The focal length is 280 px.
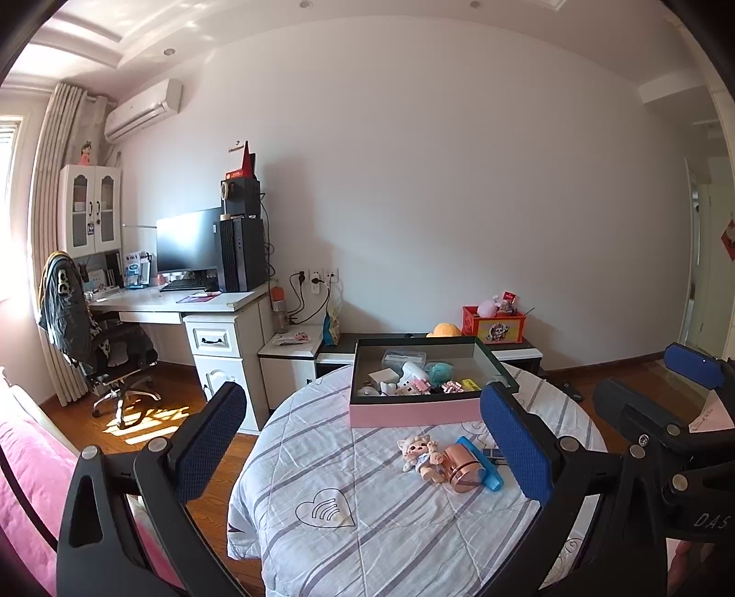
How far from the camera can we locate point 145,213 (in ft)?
5.284

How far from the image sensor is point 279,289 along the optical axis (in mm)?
1554

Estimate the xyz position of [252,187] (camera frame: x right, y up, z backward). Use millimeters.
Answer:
(-573, 608, -1333)

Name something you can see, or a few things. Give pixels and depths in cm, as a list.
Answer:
- small doll [417,453]: 32.0 cm
- rose-gold cylinder [465,471]: 26.7 cm
- striped cloth [368,528]: 23.2 cm
- blue bar [487,475]: 27.7 cm

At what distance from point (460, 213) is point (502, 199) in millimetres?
289

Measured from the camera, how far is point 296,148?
4.799ft

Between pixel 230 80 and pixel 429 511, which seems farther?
pixel 230 80

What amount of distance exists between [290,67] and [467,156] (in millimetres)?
1278

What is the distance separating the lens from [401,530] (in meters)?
0.227

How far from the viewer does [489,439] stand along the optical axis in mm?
359

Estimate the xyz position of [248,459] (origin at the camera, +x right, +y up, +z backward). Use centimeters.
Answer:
(-16.5, -23.1, -34.7)

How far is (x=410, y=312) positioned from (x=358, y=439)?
4.238 ft

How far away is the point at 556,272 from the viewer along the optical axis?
1508mm

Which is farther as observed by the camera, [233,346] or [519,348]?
[519,348]

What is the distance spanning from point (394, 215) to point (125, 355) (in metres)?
1.817

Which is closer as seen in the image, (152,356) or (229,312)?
(229,312)

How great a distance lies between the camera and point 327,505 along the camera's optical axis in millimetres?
264

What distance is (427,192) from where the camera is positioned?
147.8cm
